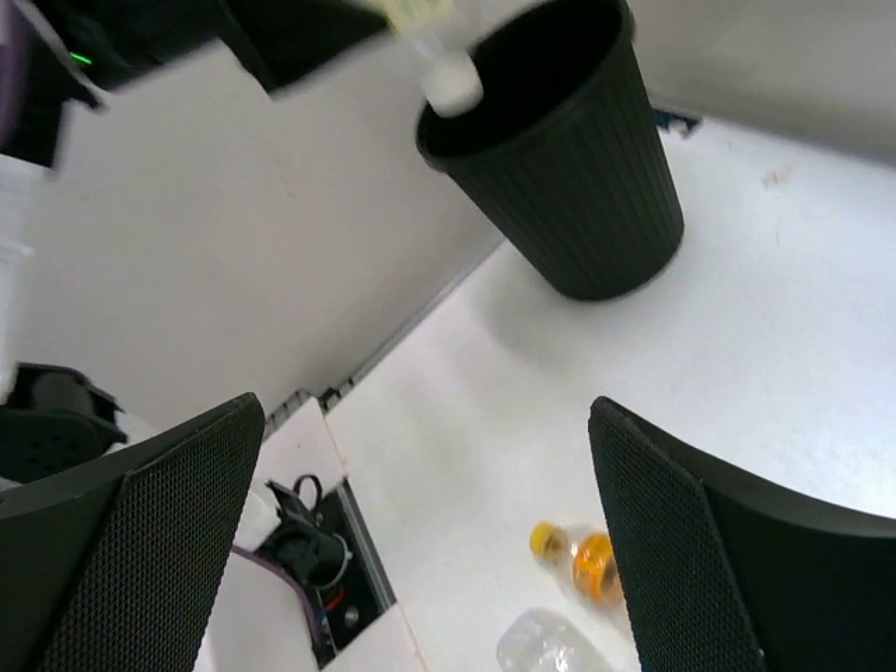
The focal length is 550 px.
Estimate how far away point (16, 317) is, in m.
0.393
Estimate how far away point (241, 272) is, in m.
0.778
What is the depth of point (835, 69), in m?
0.567
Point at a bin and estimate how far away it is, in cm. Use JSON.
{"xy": [567, 161], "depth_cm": 49.1}
